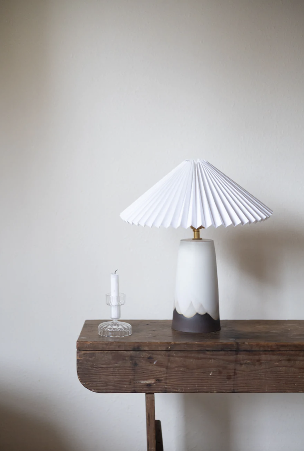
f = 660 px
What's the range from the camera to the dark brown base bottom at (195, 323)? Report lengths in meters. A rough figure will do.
1.72m.
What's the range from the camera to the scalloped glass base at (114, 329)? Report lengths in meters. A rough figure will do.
1.70m.
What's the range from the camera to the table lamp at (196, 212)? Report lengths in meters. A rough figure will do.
1.62m.
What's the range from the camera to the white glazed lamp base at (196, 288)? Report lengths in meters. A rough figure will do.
1.72m.
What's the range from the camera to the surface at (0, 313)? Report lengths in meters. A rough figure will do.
2.04m.
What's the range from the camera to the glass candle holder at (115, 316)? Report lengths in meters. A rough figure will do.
1.73m.
